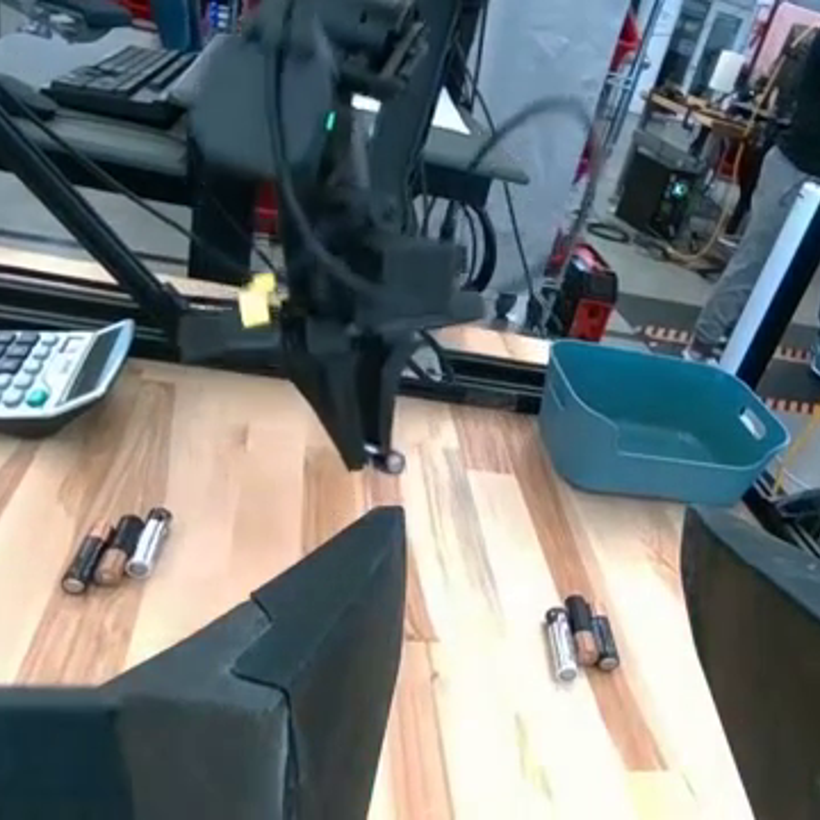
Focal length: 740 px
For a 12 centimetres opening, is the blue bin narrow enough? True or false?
False.

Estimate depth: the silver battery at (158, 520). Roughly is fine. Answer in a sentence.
The depth is 45 centimetres.

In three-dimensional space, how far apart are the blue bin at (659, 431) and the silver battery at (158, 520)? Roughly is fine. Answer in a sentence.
I'd say 48 centimetres.

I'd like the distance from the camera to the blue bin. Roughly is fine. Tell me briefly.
About 74 centimetres from the camera.

